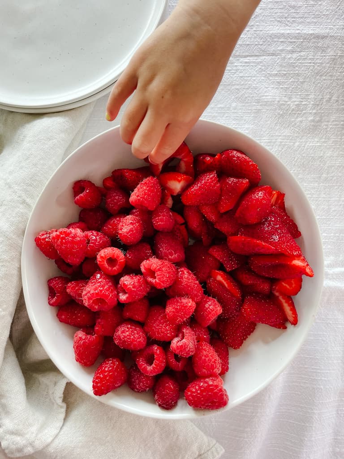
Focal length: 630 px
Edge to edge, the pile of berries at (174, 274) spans 192 millimeters.
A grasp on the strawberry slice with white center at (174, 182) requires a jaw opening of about 24 millimeters.
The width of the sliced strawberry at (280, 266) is 18 millimeters.
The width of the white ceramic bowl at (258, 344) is 225 millimeters.
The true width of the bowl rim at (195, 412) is 219 millimeters.
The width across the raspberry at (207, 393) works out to 22 millimeters.
